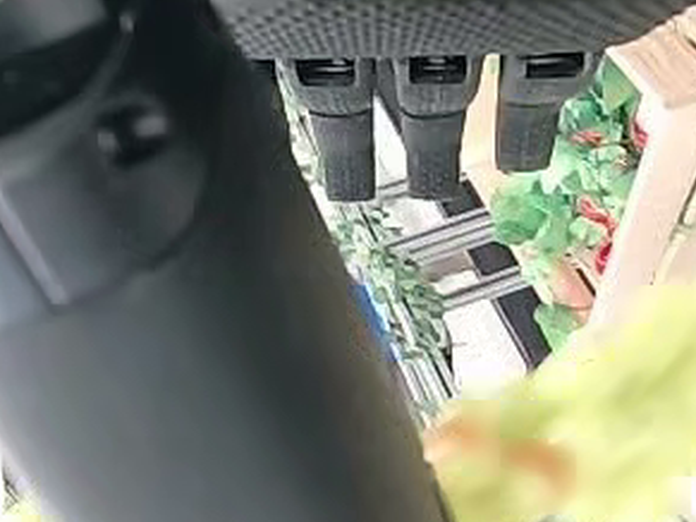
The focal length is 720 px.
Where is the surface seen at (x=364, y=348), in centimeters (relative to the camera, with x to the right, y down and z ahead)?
(0.2, 0.9, 7.7)

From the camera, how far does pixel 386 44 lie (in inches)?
3.40

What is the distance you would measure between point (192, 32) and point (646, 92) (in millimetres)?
559

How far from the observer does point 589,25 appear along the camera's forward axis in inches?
3.06

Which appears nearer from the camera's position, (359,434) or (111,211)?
(111,211)

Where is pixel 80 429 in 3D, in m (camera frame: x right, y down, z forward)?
(-0.023, 0.014, 0.060)

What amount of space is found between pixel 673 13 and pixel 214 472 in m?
0.063

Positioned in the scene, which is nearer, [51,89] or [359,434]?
[51,89]

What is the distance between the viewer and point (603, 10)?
7.4 centimetres

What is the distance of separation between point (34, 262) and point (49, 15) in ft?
0.060

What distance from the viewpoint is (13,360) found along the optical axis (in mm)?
57

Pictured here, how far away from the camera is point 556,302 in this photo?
2.896ft

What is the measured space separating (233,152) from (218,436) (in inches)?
1.00

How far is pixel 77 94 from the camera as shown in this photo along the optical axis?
52mm

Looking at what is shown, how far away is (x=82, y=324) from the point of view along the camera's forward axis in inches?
2.22

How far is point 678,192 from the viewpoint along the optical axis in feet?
1.897

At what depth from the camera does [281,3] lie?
0.245ft

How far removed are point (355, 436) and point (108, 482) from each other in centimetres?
2.5

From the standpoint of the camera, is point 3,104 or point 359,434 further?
point 359,434

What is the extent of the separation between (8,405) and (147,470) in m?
0.013

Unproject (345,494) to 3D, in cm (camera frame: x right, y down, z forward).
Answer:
(0.0, 2.4, 7.4)
